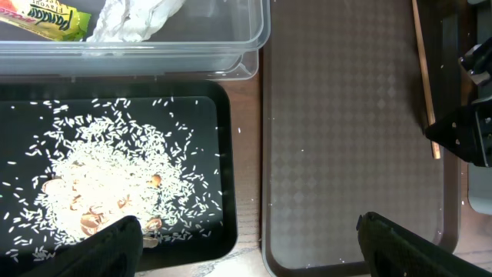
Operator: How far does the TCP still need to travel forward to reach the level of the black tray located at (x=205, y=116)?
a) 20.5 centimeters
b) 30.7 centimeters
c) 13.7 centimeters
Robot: a)
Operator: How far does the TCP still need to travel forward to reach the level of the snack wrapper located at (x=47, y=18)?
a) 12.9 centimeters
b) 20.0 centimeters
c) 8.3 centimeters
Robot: b)
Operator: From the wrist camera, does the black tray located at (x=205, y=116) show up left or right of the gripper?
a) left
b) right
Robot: a)
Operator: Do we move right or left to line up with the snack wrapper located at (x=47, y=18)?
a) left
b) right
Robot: a)
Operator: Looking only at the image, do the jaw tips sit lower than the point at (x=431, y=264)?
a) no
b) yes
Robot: a)
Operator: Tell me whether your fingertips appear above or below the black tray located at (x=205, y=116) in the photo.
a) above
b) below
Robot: b)
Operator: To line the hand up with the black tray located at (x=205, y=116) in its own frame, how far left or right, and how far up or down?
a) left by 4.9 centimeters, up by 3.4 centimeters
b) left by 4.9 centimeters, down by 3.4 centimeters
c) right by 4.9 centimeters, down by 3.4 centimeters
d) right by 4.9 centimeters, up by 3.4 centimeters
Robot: b)
